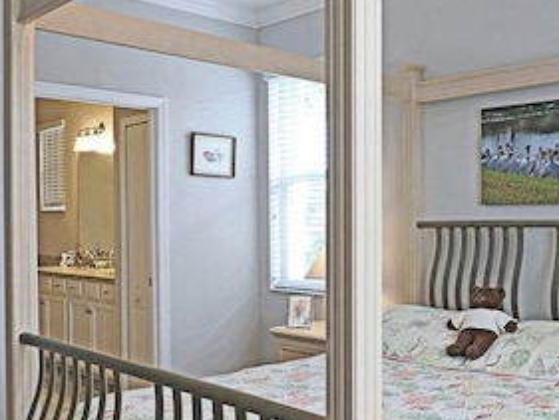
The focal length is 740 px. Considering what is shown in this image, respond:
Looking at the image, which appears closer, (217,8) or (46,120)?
(217,8)

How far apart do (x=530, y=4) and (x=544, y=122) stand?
594mm

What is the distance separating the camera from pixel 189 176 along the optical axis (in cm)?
490

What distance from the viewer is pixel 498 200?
143 inches

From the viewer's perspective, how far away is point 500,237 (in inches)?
141

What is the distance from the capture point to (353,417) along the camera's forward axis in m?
1.31

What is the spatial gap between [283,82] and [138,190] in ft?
3.92

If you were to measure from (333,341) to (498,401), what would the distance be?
133 cm

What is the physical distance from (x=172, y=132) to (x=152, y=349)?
1379mm

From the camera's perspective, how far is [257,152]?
17.0ft

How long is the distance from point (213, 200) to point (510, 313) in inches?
88.5

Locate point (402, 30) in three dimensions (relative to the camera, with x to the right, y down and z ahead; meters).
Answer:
(0.70, -1.01, 4.16)

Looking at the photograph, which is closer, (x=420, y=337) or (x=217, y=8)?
(x=420, y=337)

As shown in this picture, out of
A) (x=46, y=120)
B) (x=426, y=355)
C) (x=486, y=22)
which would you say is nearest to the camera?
(x=426, y=355)

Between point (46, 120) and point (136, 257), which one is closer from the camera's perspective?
point (136, 257)

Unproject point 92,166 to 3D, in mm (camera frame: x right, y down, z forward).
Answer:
(-1462, -344, 6090)

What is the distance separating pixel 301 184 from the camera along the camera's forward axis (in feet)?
16.0

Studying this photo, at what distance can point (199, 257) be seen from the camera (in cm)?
494

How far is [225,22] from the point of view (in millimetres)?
5082

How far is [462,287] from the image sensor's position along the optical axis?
3696 mm

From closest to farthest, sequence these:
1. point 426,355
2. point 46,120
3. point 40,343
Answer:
1. point 40,343
2. point 426,355
3. point 46,120

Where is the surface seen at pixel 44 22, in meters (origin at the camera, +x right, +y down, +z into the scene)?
(-0.75, -0.61, 2.52)

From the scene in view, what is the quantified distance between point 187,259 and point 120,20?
2.46 metres
